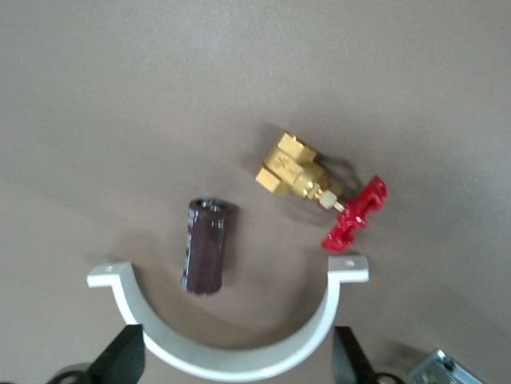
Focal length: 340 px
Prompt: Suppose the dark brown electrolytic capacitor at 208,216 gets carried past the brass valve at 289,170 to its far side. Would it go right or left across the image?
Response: right

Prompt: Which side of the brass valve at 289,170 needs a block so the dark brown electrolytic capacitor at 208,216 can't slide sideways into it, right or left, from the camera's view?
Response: left

